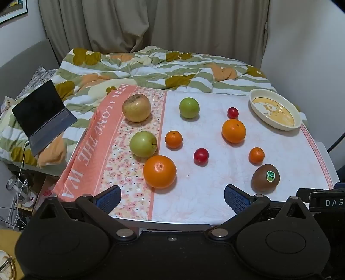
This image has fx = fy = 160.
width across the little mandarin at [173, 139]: 1.5 in
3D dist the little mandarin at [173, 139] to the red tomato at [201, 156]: 2.6 in
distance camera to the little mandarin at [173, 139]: 13.1 in
